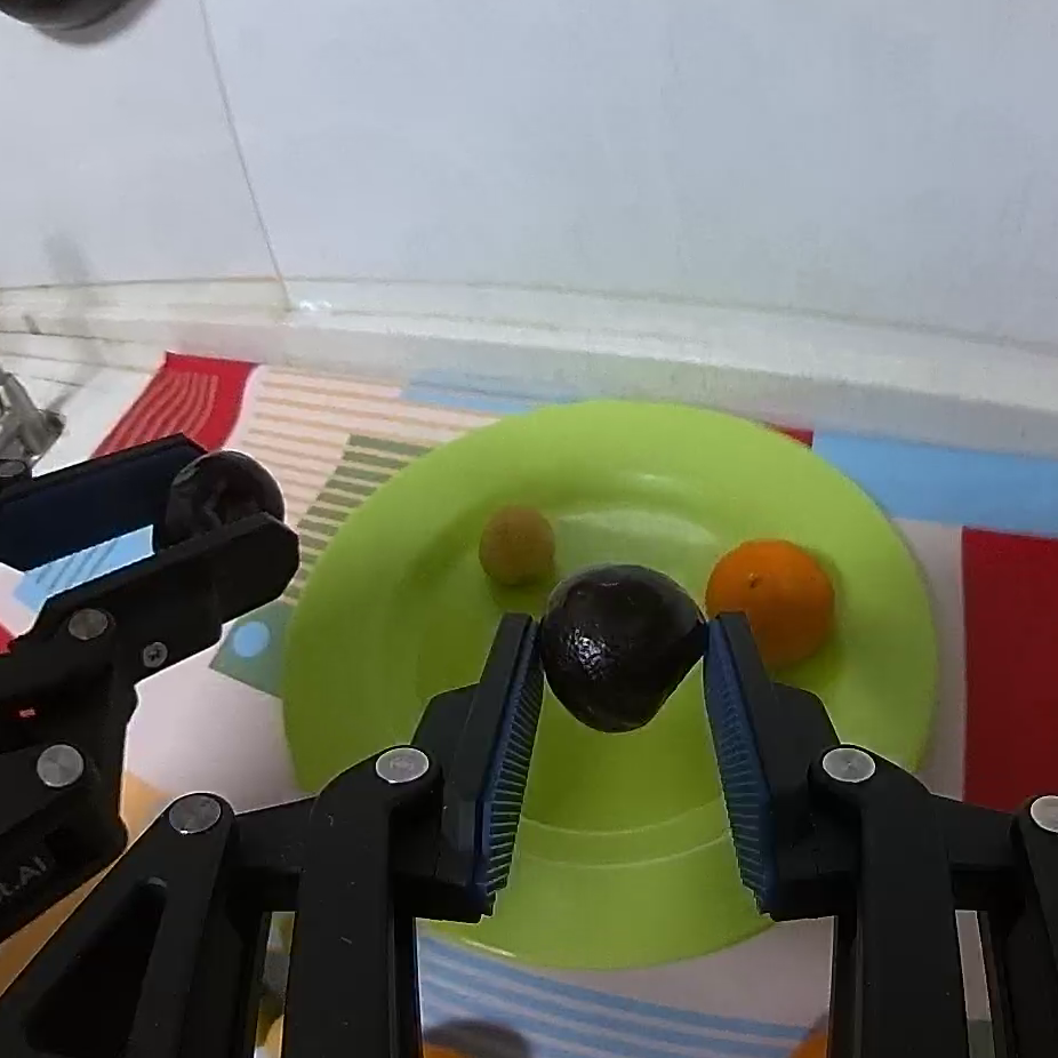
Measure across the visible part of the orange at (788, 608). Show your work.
Real size ≈ 4.3 cm
Edges: (726, 552), (827, 644)
Apparent size = √((827 - 726)² + (644 - 552)²) = 137 px
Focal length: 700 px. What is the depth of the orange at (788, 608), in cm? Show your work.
Depth = focal length × real size / apparent size = 700 × 4.3 / 137 = 22.0 cm
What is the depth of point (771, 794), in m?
0.073
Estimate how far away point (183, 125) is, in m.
0.279
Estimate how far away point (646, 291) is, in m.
0.288
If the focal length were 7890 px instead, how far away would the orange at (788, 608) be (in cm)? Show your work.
Depth = focal length × real size / apparent size = 7890 × 4.3 / 137 = 247.6 cm
